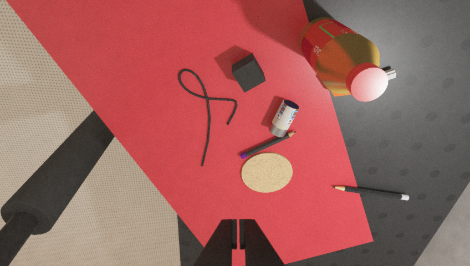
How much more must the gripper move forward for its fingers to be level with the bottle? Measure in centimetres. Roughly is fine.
16
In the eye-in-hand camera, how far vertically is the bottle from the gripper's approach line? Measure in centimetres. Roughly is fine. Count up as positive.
4
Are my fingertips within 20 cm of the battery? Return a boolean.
False
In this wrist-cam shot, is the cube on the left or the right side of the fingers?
right
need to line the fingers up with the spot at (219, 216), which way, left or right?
left
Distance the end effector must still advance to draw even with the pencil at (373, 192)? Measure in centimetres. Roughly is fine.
29
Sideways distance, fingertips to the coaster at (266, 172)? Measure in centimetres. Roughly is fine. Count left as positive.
-5
